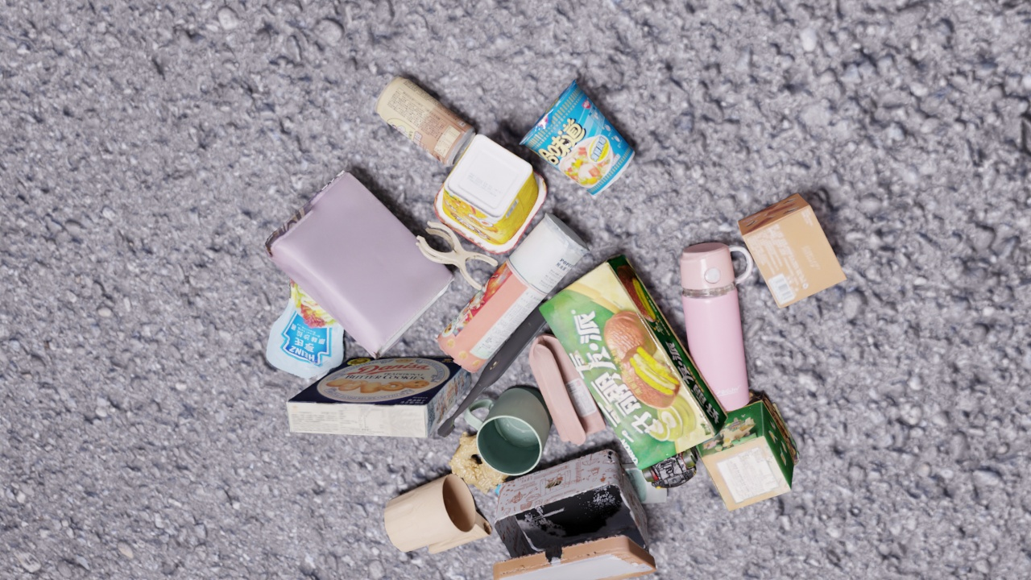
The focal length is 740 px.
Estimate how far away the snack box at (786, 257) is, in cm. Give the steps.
Opposite edges: (768, 206), (812, 295)
Physical size across the view ~ 11.2 cm
Size in the image = sqrt((812 - 768)**2 + (295 - 206)**2) = 99 px
Depth = focal length * physical size / size in the image = 740 * 11.2 / 99 = 83.7 cm
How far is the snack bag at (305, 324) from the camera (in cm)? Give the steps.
Opposite edges: (308, 295), (277, 368)
Physical size across the view ~ 11.1 cm
Size in the image = sqrt((308 - 277)**2 + (368 - 295)**2) = 79 px
Depth = focal length * physical size / size in the image = 740 * 11.1 / 79 = 104.0 cm
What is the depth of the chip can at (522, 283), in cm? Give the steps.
Opposite edges: (570, 227), (455, 360)
Physical size across the view ~ 22.0 cm
Size in the image = sqrt((570 - 455)**2 + (360 - 227)**2) = 176 px
Depth = focal length * physical size / size in the image = 740 * 22.0 / 176 = 92.5 cm
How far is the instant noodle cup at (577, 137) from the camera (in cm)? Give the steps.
Opposite edges: (546, 111), (619, 176)
Physical size across the view ~ 11.4 cm
Size in the image = sqrt((619 - 546)**2 + (176 - 111)**2) = 98 px
Depth = focal length * physical size / size in the image = 740 * 11.4 / 98 = 86.1 cm
